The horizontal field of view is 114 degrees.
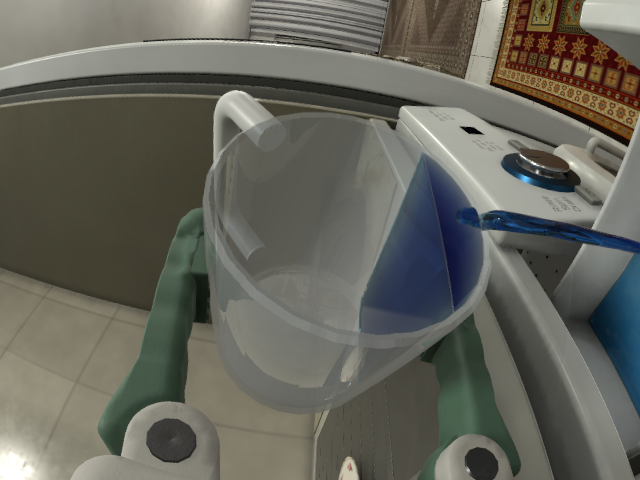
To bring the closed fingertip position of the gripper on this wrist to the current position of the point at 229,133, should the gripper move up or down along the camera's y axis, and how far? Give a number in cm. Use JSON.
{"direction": "up", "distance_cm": 5.7}

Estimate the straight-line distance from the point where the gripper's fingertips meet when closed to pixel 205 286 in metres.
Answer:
0.055

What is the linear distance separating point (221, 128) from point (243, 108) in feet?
0.080

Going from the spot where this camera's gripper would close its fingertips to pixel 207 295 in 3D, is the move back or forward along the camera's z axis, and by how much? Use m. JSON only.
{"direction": "back", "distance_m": 0.038}

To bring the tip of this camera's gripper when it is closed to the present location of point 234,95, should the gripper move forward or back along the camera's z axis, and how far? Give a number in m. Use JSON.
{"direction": "back", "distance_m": 0.021}

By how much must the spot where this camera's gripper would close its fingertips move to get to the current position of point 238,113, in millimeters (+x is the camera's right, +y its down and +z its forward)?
(-32, -58, -24)

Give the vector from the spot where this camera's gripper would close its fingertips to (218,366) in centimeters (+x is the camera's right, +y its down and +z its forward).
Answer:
(-28.2, 33.9, 68.1)

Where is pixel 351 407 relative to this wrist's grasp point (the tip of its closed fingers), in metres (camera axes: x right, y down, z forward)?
(0.037, 0.197, 0.228)

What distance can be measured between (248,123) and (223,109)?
0.020 metres

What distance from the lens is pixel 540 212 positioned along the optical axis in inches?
7.99

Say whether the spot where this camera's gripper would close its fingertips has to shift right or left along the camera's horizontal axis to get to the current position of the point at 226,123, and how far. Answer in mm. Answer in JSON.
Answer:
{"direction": "left", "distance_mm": 42}

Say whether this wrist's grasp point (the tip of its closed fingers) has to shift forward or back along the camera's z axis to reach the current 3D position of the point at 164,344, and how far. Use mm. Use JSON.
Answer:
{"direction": "back", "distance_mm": 68}

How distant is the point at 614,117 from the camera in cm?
72.5

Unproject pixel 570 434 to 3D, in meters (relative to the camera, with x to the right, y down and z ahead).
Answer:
(0.119, 0.093, 0.101)

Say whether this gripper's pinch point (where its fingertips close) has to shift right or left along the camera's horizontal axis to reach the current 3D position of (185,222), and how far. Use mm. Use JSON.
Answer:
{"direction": "left", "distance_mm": 52}

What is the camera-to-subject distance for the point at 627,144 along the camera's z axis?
26.68 inches

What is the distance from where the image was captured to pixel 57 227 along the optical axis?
75.2cm

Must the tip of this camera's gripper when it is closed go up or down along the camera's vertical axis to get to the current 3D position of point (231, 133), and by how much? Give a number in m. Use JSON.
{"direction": "up", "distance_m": 0.058}

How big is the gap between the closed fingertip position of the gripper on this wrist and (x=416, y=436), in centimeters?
13.2
